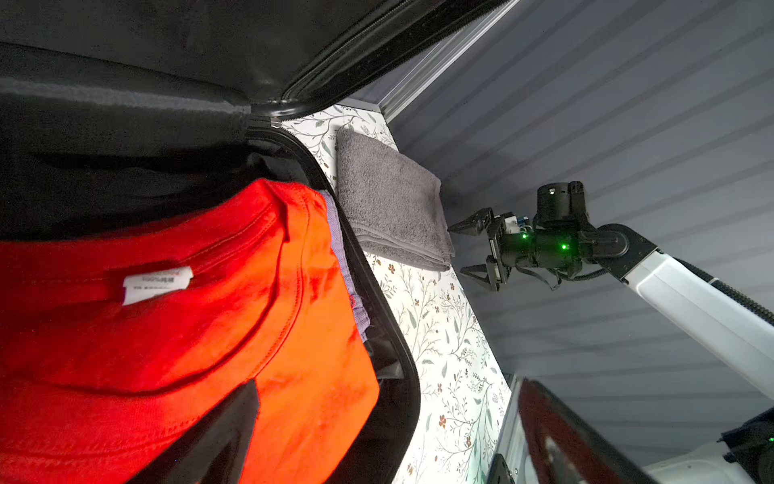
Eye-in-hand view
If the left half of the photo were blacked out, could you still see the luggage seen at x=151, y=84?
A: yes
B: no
B: no
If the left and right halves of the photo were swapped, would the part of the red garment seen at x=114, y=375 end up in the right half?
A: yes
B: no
A: yes
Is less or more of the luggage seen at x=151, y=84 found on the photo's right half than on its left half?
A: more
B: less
B: less
